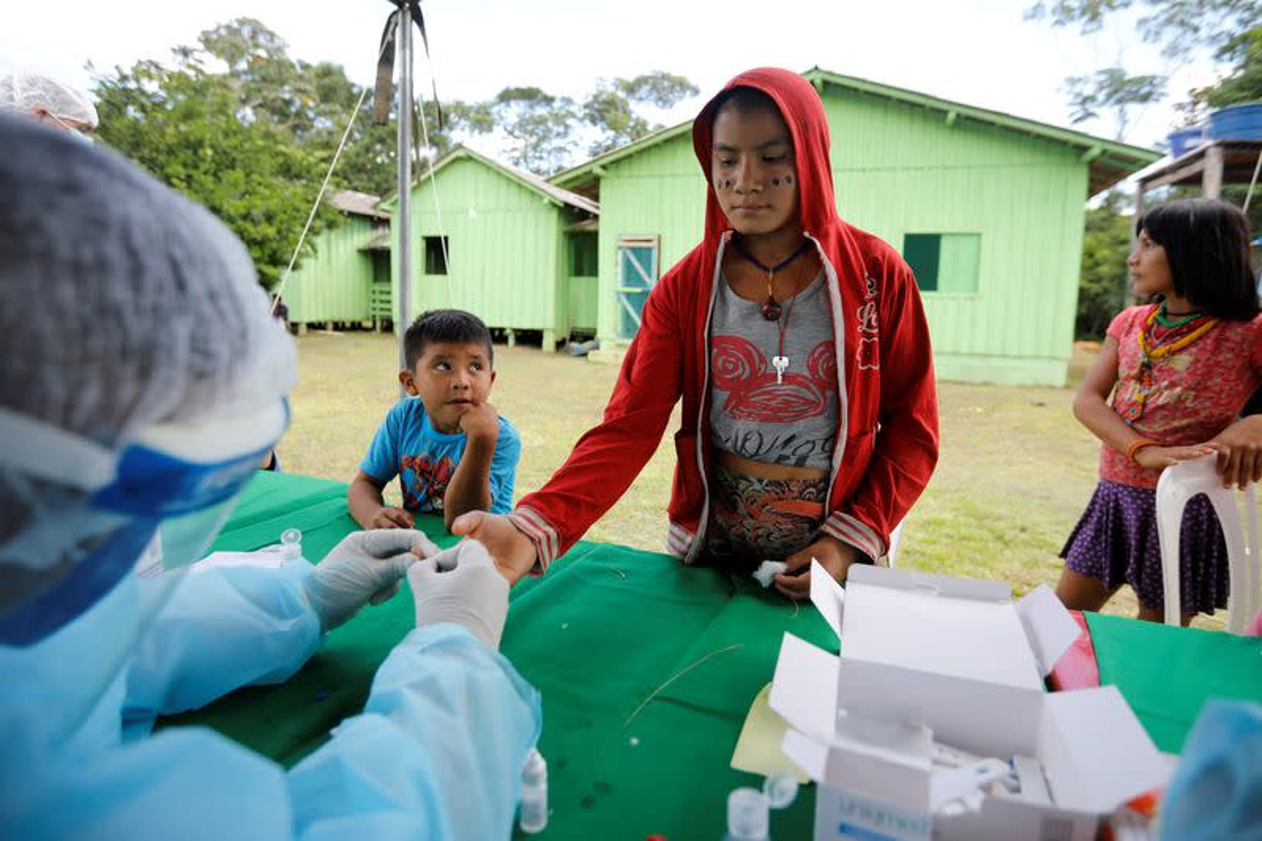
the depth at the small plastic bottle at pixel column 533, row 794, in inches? Roughly 26.6 inches
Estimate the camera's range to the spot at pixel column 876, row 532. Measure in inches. Roughly 43.4 inches
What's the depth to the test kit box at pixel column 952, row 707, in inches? Roughly 28.1 inches
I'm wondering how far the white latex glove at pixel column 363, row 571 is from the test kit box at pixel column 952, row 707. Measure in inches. Roughly 22.5 inches
